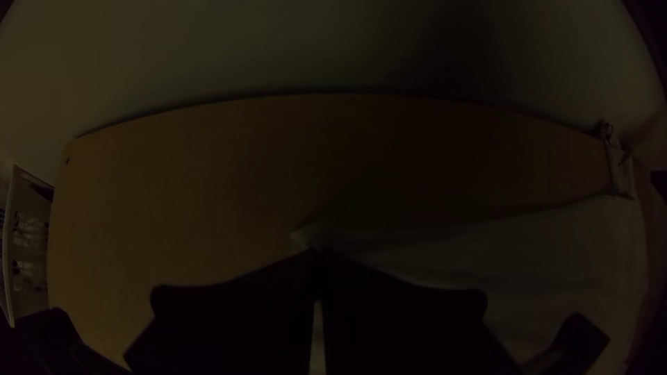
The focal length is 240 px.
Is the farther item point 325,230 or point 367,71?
point 367,71

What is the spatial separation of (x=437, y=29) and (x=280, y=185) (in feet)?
0.45

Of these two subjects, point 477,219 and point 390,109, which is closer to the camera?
point 477,219

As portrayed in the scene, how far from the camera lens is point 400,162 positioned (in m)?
0.13

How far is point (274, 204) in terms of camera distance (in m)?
0.13

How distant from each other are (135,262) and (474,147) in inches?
9.44

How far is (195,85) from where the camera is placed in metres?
0.15

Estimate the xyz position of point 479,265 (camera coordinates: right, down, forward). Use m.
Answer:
(0.088, 0.041, 0.105)

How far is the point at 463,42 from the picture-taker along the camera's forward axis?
4.55 inches

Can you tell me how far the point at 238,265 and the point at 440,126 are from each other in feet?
0.49

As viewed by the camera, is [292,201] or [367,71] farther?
[367,71]

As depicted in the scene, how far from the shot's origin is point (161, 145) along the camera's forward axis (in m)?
0.14

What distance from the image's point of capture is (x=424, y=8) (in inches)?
3.87

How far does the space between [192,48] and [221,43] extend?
0.070 feet

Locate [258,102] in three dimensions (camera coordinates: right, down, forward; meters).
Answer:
(-0.040, -0.059, 0.151)

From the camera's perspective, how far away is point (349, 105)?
146 millimetres

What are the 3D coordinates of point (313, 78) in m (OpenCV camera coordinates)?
(-0.003, -0.079, 0.156)

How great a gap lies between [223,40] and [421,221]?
0.519 feet

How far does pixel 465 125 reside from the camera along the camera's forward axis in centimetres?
13.9

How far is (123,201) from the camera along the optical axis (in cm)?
13.4
